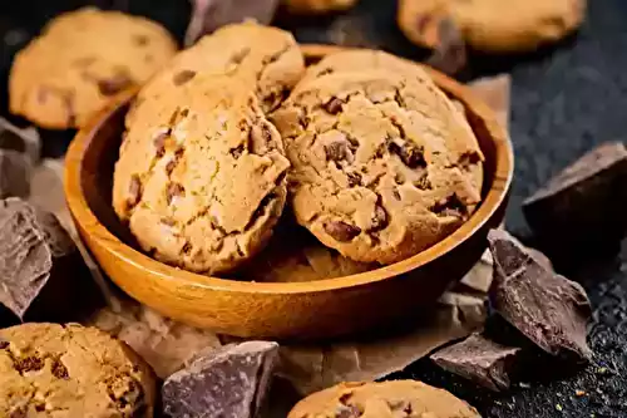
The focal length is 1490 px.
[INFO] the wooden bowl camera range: 446 millimetres.
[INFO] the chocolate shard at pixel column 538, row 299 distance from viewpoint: 470 millimetres.
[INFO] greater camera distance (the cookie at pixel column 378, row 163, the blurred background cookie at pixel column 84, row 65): The blurred background cookie.
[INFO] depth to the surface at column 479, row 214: 468 millimetres.
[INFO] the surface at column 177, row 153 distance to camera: 466 millimetres.
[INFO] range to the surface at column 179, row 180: 463 millimetres.
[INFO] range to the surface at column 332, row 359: 474 millimetres.
